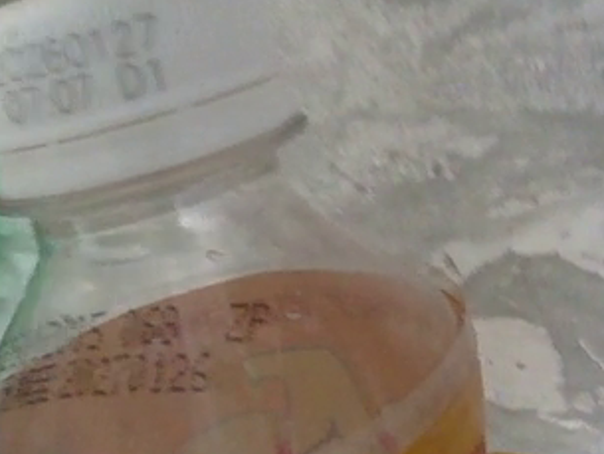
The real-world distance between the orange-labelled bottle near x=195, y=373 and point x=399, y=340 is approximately 1.9 centimeters.
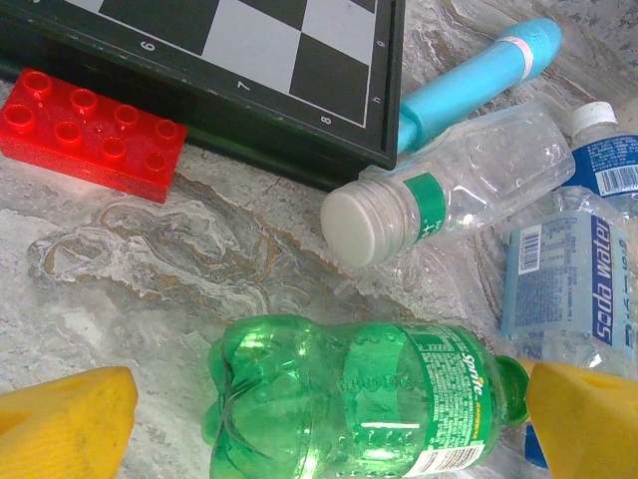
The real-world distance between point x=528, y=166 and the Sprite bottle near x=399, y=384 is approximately 14.8 centimeters.
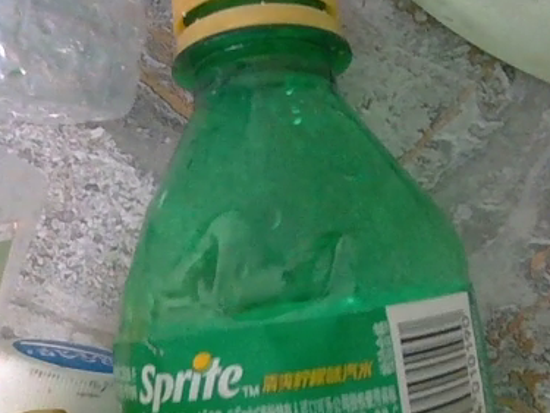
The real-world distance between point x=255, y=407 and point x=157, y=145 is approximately 8.1 centimeters.
